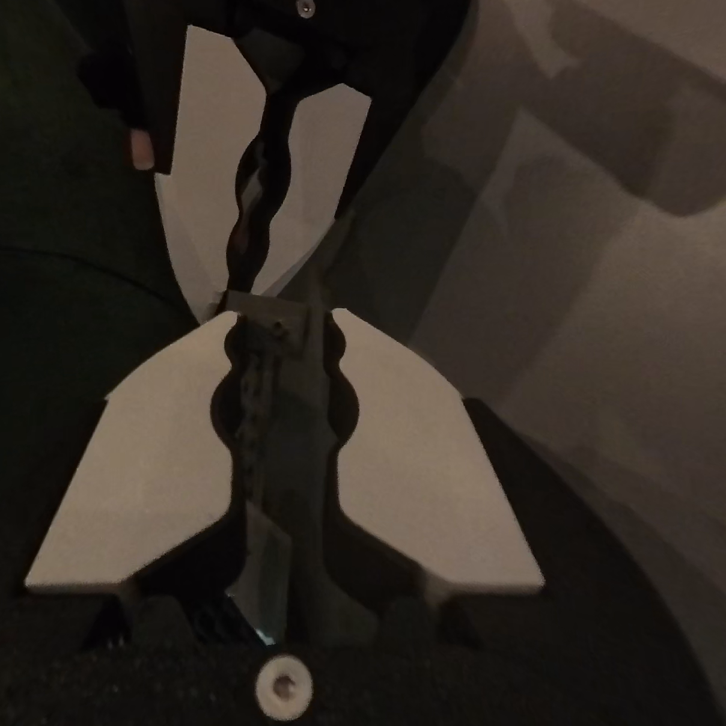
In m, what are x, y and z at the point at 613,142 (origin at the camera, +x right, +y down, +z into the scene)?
(0.085, -0.078, 0.185)

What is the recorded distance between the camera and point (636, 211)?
7.12 inches

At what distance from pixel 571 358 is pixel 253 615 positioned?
0.468 feet

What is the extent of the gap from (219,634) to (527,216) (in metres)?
0.255

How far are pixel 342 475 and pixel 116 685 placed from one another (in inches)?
1.63

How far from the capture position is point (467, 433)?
91 mm

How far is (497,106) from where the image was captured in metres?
0.209

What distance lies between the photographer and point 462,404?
9.8 cm

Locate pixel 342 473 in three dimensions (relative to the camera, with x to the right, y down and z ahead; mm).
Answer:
(-4, 18, 80)

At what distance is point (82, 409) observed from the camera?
213 mm

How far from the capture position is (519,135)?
204mm

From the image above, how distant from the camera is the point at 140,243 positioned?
0.224 metres

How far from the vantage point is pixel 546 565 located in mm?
71

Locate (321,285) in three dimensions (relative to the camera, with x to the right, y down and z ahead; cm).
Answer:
(-2.5, -4.2, 26.0)

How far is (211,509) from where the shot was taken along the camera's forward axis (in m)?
0.070

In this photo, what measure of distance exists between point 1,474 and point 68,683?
195 mm
